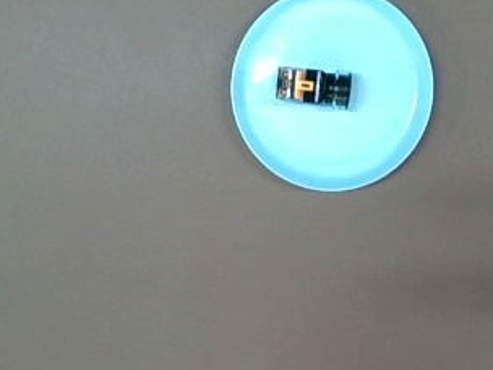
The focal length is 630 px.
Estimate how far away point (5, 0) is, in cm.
58.5
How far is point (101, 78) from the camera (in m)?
0.596
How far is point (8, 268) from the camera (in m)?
0.631
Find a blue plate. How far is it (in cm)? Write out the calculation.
Position in the image: (325, 28)
Edges: (231, 88), (432, 88)
Apparent size = 432 − 231 = 201 px
Real size ≈ 18.5 cm
Depth = focal length × real size ÷ apparent size = 630 × 18.5 ÷ 201 = 58.0 cm
